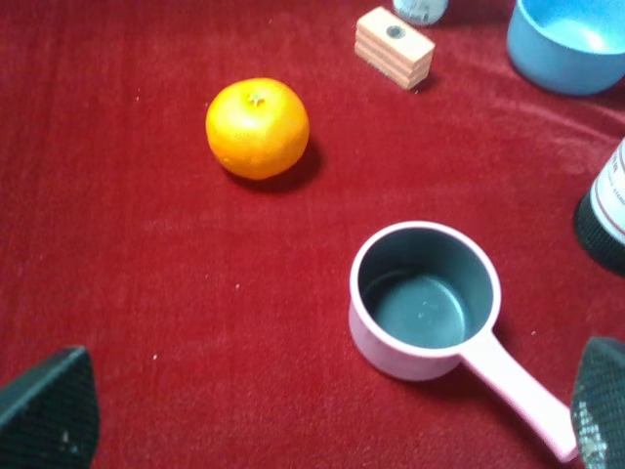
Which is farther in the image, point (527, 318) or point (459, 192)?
point (459, 192)

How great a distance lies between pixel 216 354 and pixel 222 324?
0.066 ft

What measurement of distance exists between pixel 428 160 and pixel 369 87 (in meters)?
0.090

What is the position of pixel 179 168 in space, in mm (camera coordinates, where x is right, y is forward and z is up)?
(-103, 462, 49)

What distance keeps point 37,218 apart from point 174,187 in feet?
0.325

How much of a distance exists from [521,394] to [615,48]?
37.1 cm

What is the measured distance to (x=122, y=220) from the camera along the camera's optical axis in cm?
43.5

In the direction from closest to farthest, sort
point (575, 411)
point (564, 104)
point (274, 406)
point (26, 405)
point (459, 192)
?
point (26, 405)
point (575, 411)
point (274, 406)
point (459, 192)
point (564, 104)

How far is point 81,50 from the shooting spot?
528mm

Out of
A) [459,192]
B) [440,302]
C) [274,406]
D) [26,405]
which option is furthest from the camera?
[459,192]

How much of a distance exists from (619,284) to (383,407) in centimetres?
19.3

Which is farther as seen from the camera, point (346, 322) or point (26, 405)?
point (346, 322)

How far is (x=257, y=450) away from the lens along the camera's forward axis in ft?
1.159

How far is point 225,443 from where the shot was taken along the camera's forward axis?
355 millimetres

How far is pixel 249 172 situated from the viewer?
0.436 metres

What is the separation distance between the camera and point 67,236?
42.7 centimetres

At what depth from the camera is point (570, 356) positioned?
1.284ft

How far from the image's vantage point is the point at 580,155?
481mm

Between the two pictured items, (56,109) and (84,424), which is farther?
(56,109)

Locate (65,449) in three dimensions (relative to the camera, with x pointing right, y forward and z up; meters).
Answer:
(-0.042, 0.102, -0.037)

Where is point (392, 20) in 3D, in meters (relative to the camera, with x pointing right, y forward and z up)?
(0.069, 0.512, 0.181)

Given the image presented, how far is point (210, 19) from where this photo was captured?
1.823 ft

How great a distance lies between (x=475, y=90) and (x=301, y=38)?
16.3 cm
